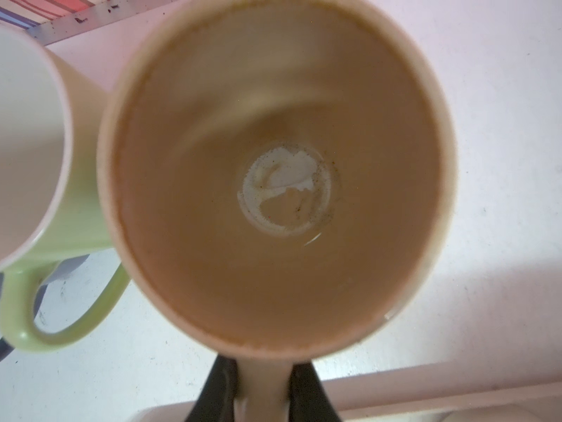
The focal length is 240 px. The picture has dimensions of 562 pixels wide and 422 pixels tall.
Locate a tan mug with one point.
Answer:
[279,175]

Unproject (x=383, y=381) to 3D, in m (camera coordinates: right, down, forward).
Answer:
(0.066, 0.103, 0.162)

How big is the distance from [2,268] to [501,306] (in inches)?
9.89

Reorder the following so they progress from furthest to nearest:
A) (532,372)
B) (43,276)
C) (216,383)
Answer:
(532,372)
(43,276)
(216,383)

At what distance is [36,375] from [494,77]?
396 millimetres

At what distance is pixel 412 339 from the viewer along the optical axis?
0.536ft

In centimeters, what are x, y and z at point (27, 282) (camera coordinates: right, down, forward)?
(-9.8, 2.6, 8.3)

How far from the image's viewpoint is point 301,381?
0.062m

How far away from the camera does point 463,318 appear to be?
16.2 centimetres

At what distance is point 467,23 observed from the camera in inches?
6.61

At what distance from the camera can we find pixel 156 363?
172 millimetres

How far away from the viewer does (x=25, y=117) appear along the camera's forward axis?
0.088m

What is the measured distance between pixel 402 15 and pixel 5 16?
1.098 feet

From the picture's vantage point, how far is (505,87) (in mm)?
166

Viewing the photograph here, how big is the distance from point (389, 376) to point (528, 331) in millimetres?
87

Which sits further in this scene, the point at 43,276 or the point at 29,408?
the point at 29,408

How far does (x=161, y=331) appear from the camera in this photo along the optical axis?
0.564 feet
